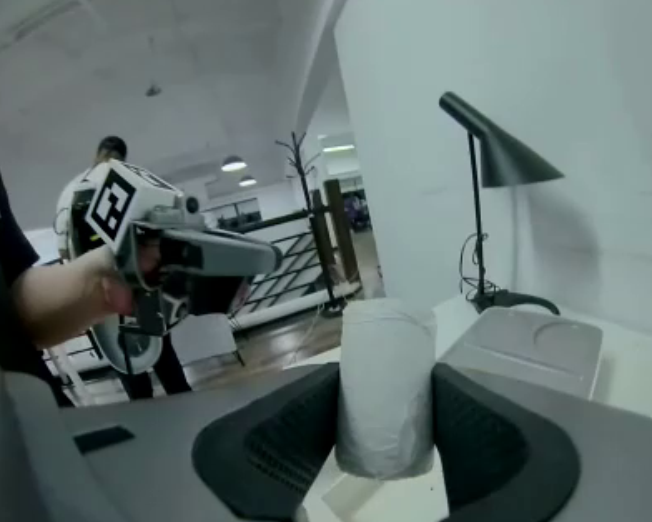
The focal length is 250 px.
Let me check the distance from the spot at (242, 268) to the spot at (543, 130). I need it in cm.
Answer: around 58.6 centimeters
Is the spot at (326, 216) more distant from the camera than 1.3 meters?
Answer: yes
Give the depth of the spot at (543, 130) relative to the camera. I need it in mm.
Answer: around 348 millimeters
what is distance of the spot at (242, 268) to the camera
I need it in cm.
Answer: around 22.2 centimeters
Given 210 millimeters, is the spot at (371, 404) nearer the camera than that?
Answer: yes
